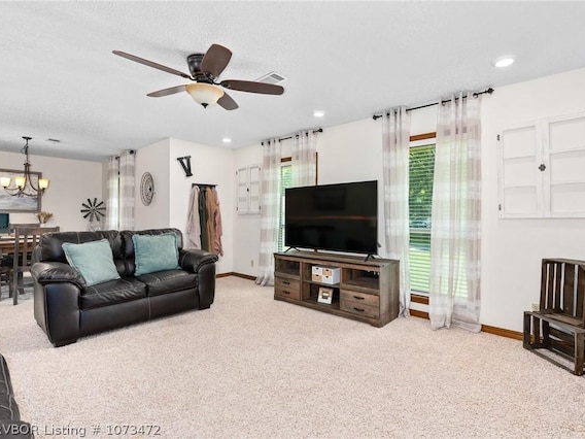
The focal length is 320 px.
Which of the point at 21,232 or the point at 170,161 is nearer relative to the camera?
the point at 21,232

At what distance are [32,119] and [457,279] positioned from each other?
5.65 metres

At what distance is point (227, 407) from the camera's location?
1980 millimetres

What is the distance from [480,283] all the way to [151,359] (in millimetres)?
3155

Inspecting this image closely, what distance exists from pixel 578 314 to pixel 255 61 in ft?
11.0

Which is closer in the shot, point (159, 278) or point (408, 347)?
point (408, 347)

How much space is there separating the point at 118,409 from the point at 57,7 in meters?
2.50

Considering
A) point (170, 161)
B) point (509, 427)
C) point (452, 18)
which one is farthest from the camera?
point (170, 161)

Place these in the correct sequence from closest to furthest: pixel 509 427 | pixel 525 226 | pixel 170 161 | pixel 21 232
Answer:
pixel 509 427 < pixel 525 226 < pixel 21 232 < pixel 170 161

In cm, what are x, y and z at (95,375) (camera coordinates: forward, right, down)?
(240, -144, 114)

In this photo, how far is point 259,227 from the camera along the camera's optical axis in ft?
18.9

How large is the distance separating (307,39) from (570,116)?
237cm

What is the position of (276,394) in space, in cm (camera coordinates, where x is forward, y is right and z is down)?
(211, -10, 115)

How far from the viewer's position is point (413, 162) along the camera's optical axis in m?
3.76

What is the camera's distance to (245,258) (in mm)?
6016

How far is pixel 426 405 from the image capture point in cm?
195

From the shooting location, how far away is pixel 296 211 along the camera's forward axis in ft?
15.1

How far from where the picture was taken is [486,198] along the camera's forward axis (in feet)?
10.5

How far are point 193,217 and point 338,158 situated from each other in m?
2.71

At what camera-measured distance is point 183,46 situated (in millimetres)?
2468

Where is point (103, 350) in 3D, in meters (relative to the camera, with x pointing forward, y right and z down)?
(2.84, -1.62, 1.13)

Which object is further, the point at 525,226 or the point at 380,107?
the point at 380,107

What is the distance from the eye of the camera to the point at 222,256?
6.11 m
